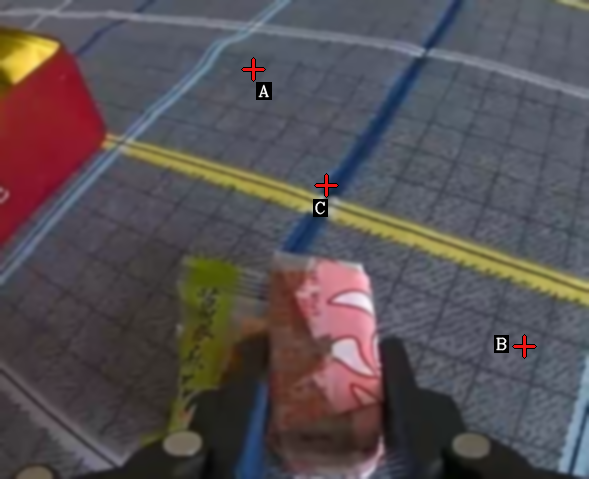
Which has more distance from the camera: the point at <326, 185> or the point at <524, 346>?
The point at <326, 185>, it's more distant.

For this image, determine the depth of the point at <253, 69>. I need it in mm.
The point at <253, 69> sits about 236mm away.

